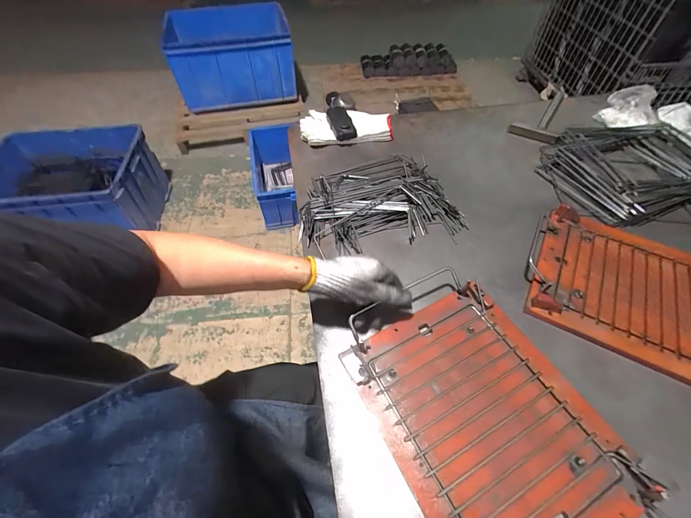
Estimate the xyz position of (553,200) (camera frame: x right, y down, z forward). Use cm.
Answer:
(41.0, -11.6, 62.3)

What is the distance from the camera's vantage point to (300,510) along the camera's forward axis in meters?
0.446

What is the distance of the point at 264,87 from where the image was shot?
6.280ft

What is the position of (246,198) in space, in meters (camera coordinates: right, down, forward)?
(-0.534, -0.326, 1.704)

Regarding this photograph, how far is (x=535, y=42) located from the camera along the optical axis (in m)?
2.188

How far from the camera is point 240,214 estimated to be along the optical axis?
157.6cm

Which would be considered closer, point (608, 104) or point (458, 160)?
point (458, 160)

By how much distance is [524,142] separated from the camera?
0.746m

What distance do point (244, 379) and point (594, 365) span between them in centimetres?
52.5

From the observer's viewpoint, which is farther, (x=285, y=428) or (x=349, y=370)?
(x=285, y=428)

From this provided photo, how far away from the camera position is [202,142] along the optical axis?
1921 mm

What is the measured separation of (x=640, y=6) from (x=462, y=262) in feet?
6.513

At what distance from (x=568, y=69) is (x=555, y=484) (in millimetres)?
2424

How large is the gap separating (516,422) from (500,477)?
0.211 feet

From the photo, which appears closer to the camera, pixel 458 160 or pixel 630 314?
pixel 630 314

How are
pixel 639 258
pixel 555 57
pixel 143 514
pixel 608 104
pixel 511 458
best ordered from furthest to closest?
pixel 555 57, pixel 608 104, pixel 639 258, pixel 511 458, pixel 143 514

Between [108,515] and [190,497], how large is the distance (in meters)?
0.058

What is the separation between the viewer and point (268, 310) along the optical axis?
4.202 feet

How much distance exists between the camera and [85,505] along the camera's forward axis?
0.167 metres

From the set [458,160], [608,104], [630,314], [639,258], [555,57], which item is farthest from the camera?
[555,57]

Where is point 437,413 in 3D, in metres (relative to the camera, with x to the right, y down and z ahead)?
(0.114, 0.192, 0.394)

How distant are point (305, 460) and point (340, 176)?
525 mm

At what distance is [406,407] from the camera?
39.9cm
